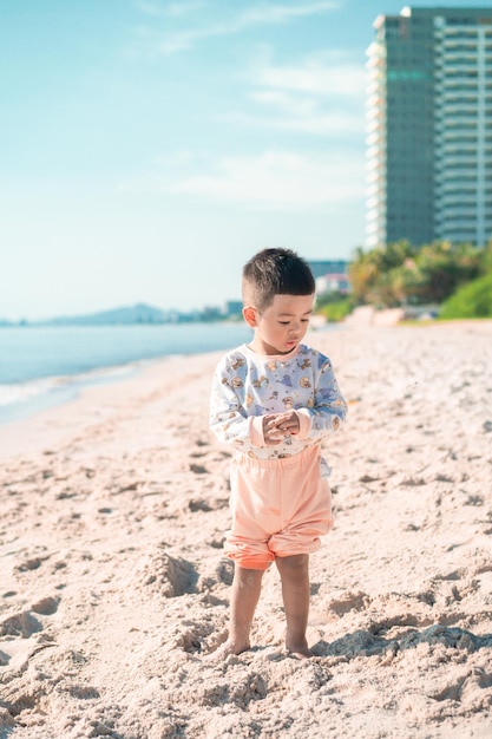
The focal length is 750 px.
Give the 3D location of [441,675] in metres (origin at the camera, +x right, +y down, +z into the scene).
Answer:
(0.58, 0.90, 2.21)

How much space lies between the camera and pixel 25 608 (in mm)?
3059

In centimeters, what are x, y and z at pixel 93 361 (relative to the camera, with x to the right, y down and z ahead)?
(-535, -27, 2642)

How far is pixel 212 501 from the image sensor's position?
4461 mm

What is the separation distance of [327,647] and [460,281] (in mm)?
51391

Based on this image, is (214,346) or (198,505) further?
(214,346)

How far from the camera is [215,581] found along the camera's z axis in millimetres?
3227

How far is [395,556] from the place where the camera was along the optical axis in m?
3.32

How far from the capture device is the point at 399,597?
281 centimetres

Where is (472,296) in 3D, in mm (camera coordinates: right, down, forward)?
(10831, -3469, 35906)

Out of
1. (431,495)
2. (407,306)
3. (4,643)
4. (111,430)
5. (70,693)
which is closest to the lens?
(70,693)

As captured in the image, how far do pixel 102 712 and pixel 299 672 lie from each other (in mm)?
606

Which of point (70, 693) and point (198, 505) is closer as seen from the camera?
point (70, 693)

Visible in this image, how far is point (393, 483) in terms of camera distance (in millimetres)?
4496

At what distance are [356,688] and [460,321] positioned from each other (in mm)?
30986

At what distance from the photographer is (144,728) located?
6.84 ft

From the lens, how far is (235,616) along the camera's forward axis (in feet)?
8.41

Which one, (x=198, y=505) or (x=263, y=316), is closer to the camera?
(x=263, y=316)

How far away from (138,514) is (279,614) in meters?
1.69

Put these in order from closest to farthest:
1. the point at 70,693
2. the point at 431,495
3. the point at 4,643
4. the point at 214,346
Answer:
1. the point at 70,693
2. the point at 4,643
3. the point at 431,495
4. the point at 214,346

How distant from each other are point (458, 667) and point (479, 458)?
9.01ft

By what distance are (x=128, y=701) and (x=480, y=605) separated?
1.28 meters

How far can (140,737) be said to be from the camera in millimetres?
2057
